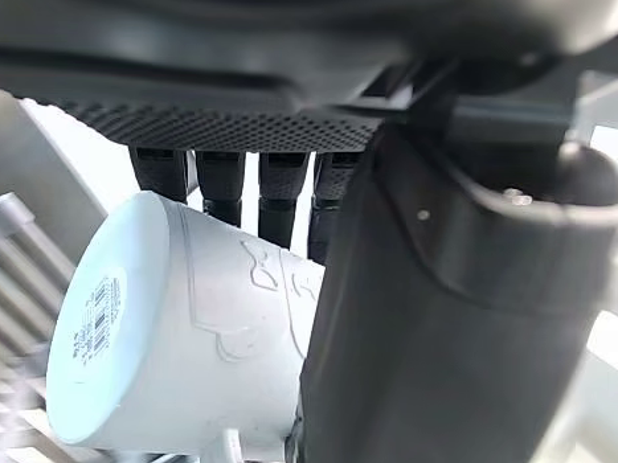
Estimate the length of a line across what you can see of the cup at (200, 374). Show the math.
Physical span ≈ 5.7 cm
Endpoints: (166, 452), (260, 239)
Apparent span = √((260 - 166)² + (452 - 239)²) = 233 px
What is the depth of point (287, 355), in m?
0.095
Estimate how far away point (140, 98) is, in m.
0.057
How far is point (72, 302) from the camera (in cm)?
11.9
